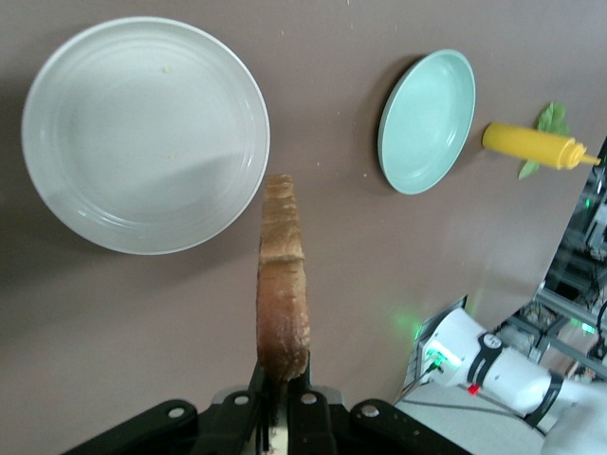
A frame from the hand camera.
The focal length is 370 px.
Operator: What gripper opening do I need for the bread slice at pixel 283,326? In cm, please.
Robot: 1.7 centimetres.
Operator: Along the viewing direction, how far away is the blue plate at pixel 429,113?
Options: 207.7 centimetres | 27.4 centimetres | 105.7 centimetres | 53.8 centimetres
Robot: 53.8 centimetres
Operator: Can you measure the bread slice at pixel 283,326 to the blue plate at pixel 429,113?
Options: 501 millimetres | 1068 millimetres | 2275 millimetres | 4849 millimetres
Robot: 501 millimetres
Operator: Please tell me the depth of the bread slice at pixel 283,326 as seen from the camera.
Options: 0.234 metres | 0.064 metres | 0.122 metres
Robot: 0.122 metres
